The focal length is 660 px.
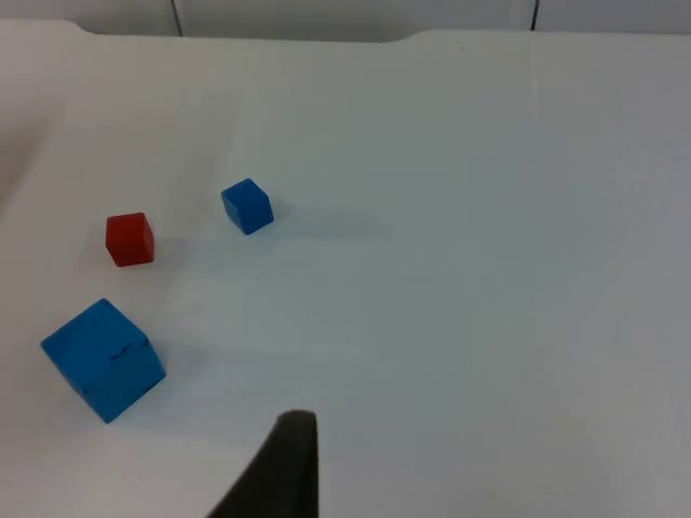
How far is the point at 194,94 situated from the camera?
67.5 centimetres

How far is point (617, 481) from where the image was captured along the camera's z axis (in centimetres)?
39.0

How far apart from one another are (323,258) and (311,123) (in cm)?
17.7

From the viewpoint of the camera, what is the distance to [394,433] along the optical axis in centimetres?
41.8

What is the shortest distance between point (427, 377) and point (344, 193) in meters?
0.194

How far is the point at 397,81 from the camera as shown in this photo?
672 millimetres

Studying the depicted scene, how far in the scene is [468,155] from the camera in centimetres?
59.0

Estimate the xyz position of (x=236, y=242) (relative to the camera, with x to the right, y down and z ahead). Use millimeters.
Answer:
(-87, -29, 537)

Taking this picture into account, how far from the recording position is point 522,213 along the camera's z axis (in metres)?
0.539

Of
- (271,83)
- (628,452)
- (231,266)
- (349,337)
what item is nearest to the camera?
(628,452)

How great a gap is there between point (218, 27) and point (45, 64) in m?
0.195

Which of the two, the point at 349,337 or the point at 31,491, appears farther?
the point at 349,337

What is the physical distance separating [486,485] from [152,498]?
20.0 centimetres

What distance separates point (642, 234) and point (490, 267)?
0.123 m

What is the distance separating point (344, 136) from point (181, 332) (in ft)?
0.825

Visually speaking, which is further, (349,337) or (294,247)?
(294,247)

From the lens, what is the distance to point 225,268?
51.8 centimetres

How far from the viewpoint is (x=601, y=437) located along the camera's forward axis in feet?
1.341

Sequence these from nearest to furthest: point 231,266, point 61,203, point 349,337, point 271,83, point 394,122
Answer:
point 349,337, point 231,266, point 61,203, point 394,122, point 271,83

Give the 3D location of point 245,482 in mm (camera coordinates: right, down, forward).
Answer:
(-13, 28, 89)

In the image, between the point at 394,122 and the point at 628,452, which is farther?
the point at 394,122

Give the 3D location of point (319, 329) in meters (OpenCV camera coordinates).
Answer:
(-0.018, 0.038, 0.474)

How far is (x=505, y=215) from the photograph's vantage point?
538 mm
